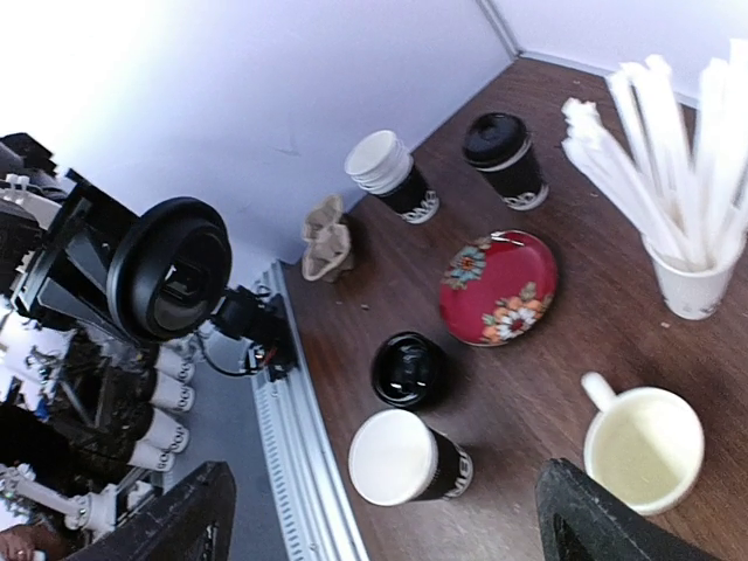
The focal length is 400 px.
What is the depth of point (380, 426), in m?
0.349
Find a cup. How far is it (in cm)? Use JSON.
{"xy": [401, 461], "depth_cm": 31.6}
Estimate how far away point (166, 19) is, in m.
0.522
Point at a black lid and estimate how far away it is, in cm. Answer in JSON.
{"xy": [497, 134], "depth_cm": 43.9}
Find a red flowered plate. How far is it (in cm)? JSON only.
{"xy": [499, 281], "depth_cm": 47.5}
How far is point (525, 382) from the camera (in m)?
0.394
